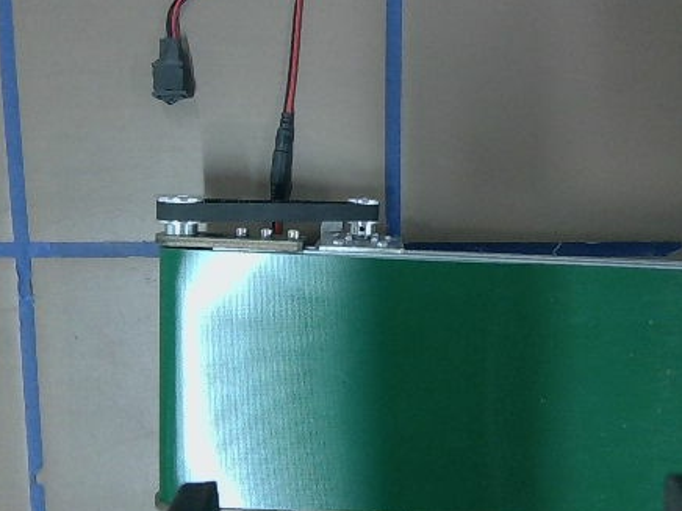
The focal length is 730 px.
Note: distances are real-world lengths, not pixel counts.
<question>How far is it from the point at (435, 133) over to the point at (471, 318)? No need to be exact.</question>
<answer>5 inches</answer>
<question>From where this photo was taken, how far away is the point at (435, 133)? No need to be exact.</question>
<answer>18 inches</answer>
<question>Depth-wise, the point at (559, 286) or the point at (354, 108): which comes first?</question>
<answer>the point at (559, 286)</answer>
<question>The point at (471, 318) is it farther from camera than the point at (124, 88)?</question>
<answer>nope</answer>
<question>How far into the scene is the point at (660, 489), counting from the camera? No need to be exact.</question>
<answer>16 inches</answer>
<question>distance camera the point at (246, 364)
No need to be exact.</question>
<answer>16 inches</answer>
